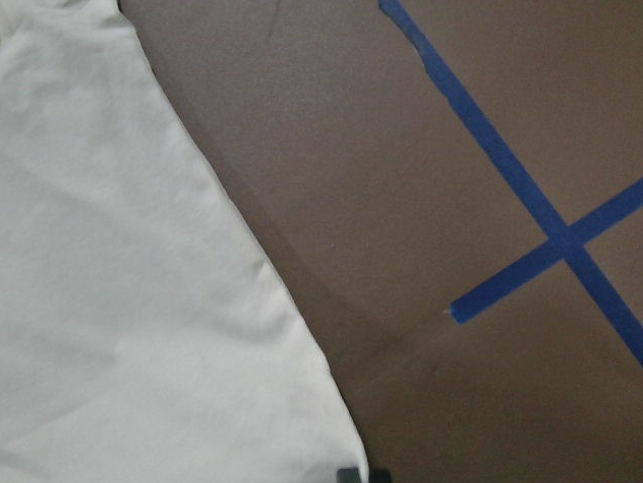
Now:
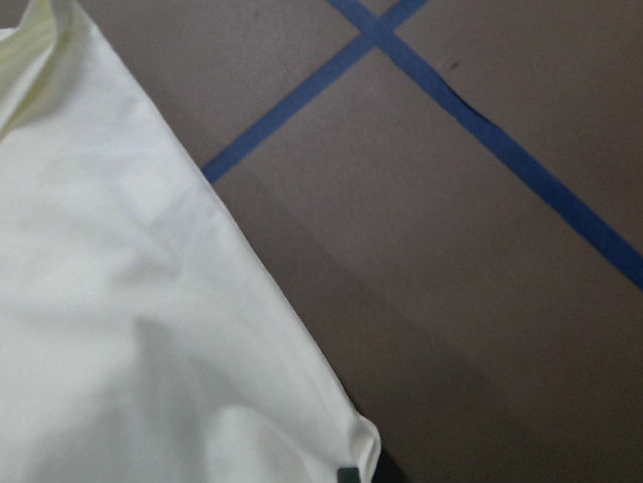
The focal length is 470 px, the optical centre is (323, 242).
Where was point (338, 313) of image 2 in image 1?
out of view
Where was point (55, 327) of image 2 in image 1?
out of view
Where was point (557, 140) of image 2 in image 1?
out of view
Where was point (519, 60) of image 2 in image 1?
out of view
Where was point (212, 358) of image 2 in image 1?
out of view
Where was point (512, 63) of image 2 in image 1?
out of view
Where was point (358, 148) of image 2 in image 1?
out of view
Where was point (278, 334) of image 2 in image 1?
out of view
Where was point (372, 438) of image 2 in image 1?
out of view
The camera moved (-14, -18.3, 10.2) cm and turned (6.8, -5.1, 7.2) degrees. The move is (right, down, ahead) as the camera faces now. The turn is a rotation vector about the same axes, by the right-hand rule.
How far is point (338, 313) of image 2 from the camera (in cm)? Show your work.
Match in image 1: out of view, so can't triangulate
Estimated depth ~ 19.2 cm
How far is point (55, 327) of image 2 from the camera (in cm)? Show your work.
Match in image 1: out of view, so can't triangulate
Estimated depth ~ 21.1 cm
